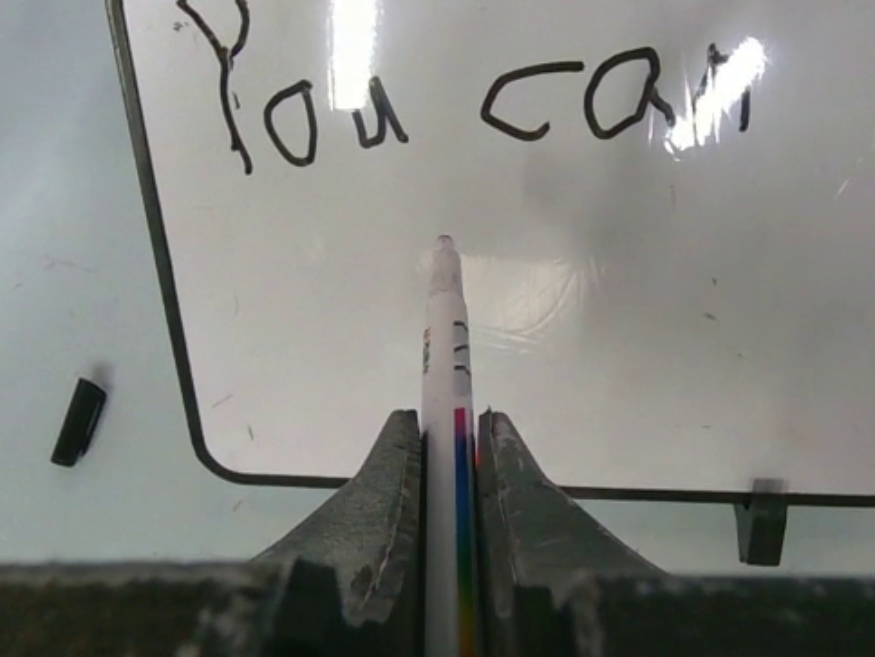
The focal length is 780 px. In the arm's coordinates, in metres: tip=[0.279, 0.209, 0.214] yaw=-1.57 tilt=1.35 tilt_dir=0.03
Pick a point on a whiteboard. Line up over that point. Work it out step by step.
Whiteboard: at (693, 111)
Spot straight below the gripper: (455, 430)
Error right in the picture ≈ 0.070 m
Error up in the picture ≈ 0.127 m
Picture right, in the arm's axes = (cos(yaw), sin(yaw)) = (cos(-1.57), sin(-1.57)) = (0.001, -1.000)
Picture up, in the arm's axes = (-sin(yaw), cos(yaw)) = (1.000, 0.001)
Move = error right × picture right + error up × picture up = 0.070 × (0.001, -1.000) + 0.127 × (1.000, 0.001) = (0.127, -0.070) m
Target = tip + move = (0.279, 0.209) + (0.127, -0.070) = (0.406, 0.139) m
Distance to move = √(0.127² + (-0.070)²) = 0.145 m
Lined up already (within 0.02 m)? 0.145 ≥ 0.02, so no
